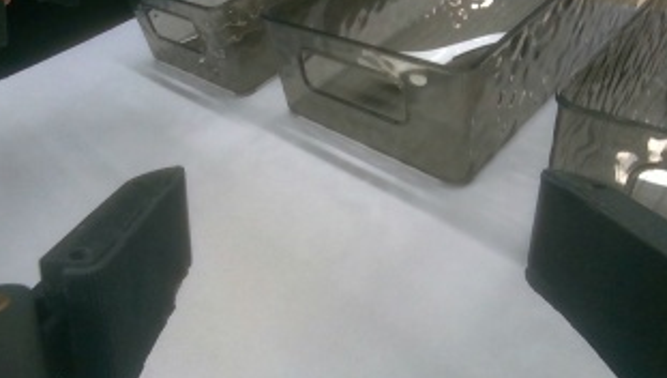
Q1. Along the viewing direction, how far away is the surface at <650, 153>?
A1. about 0.169 m

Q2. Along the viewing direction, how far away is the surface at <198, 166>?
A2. about 0.315 m

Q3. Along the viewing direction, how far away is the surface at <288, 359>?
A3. about 0.207 m

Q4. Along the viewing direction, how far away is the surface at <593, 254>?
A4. about 0.080 m

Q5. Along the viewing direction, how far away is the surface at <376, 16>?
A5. about 0.376 m

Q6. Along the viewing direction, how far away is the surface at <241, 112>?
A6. about 0.355 m

